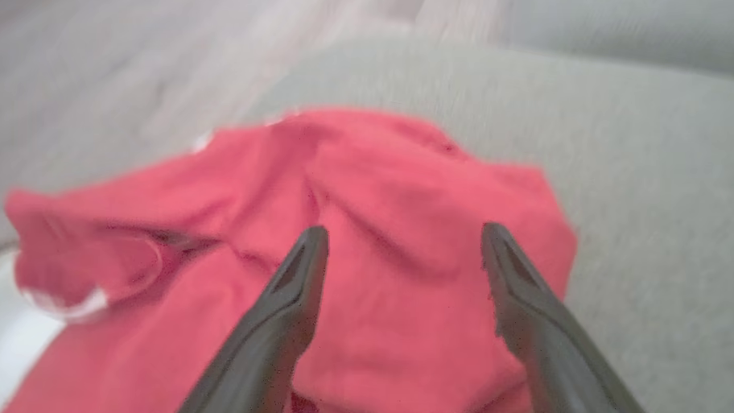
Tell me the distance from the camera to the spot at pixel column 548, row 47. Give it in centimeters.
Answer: 47.8 centimetres
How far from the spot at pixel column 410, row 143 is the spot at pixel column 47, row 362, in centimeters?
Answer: 17.2 centimetres
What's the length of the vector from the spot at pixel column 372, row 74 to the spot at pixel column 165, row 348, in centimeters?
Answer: 22.2 centimetres
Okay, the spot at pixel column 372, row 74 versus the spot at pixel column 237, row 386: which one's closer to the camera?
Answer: the spot at pixel column 237, row 386
